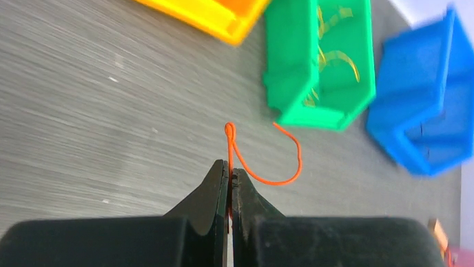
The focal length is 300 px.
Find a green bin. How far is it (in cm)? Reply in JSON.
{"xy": [312, 46], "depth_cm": 29.9}
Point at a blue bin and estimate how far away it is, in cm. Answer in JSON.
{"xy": [424, 107], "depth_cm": 42.2}
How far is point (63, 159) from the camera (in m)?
0.226
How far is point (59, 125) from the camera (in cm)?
22.7
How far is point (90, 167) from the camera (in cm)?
23.7
